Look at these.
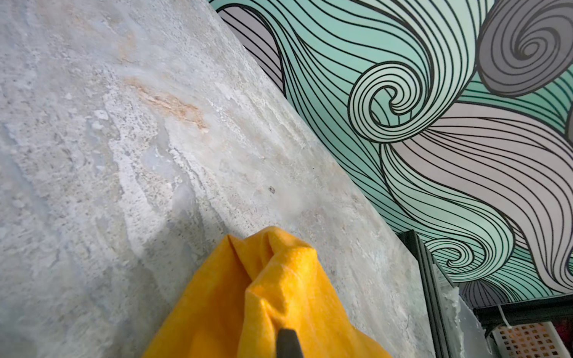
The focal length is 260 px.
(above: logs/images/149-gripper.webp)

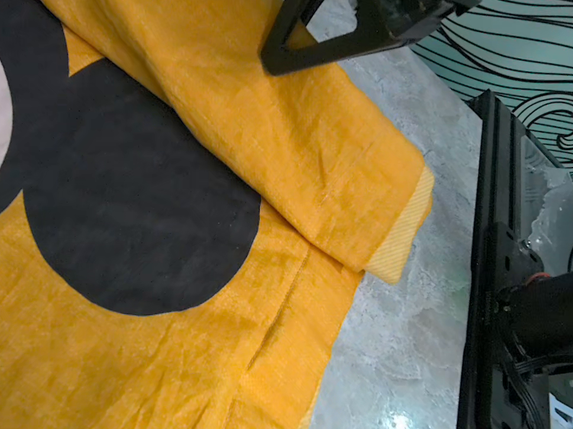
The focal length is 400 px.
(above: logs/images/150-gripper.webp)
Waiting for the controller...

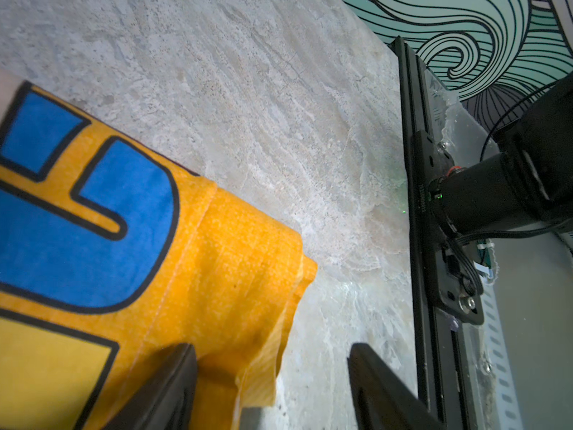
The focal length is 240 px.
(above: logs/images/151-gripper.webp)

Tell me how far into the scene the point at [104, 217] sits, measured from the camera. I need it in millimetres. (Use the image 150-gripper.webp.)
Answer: 195 millimetres
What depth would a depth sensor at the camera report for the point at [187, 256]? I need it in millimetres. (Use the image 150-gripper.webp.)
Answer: 210 millimetres
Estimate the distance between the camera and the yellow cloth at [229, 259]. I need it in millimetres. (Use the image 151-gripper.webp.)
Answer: 96 millimetres
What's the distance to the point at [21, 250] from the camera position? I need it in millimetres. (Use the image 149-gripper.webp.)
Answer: 89 millimetres
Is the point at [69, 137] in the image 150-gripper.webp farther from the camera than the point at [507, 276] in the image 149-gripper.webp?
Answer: no
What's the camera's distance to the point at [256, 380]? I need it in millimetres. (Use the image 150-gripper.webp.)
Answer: 201 millimetres
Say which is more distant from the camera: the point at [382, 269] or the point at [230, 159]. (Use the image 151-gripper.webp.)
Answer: the point at [382, 269]
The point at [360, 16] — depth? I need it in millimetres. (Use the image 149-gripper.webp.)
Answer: 323 millimetres
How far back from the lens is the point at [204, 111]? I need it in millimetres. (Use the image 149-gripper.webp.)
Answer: 196 millimetres
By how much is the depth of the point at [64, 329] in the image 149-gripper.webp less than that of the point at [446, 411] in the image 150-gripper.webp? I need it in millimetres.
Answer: 190 millimetres
